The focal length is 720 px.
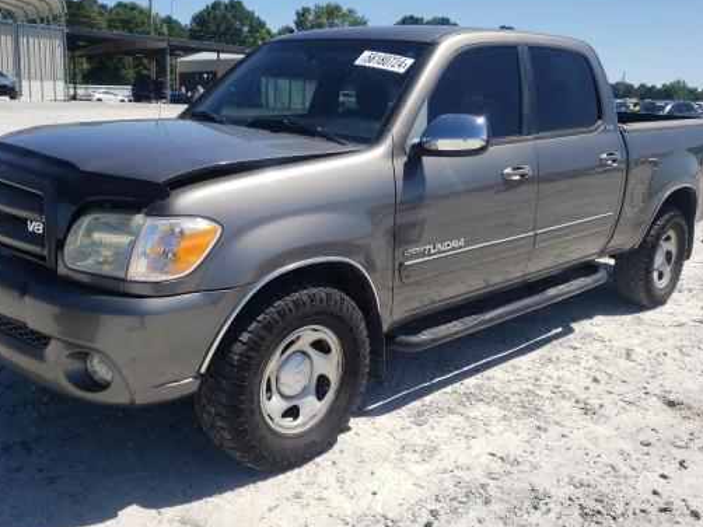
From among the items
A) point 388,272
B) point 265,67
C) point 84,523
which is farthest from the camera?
point 265,67

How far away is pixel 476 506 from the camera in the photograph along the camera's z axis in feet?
9.80

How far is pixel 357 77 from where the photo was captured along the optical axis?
3718 millimetres

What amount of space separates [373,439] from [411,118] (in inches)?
60.3

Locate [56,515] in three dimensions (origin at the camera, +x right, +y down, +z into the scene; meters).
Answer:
(-1.12, 0.95, 2.73)

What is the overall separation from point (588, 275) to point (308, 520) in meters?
3.00

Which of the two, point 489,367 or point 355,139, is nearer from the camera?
point 355,139

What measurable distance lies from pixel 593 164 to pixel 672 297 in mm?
2200

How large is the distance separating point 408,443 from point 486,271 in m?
1.06

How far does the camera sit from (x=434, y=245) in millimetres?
3521

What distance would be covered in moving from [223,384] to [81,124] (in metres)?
1.79

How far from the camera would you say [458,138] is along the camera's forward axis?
3.28 m

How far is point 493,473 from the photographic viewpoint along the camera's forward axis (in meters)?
3.24

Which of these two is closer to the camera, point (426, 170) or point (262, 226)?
point (262, 226)

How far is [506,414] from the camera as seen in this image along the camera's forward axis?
3.81m

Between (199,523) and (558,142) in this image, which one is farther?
(558,142)

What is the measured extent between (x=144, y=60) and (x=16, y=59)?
40.8 m

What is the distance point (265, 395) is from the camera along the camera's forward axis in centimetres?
299

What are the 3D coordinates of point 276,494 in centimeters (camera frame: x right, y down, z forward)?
(-31, 94, 298)

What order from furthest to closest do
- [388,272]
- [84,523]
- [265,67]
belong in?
[265,67]
[388,272]
[84,523]

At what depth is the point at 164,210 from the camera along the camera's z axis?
2.55 m

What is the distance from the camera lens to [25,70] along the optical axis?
119 feet

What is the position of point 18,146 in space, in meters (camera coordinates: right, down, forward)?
(-1.43, -0.50, 3.05)
